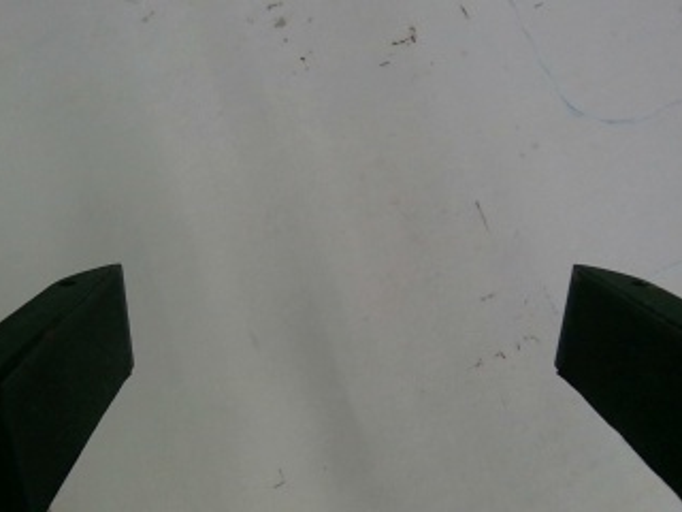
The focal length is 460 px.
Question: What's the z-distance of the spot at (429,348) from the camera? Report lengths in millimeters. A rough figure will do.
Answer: 218

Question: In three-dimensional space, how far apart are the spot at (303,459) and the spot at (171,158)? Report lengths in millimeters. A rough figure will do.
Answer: 153

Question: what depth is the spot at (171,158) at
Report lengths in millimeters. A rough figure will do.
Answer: 217

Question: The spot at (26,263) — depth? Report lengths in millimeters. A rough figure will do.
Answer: 204

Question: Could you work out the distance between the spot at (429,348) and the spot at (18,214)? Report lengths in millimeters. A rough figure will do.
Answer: 203

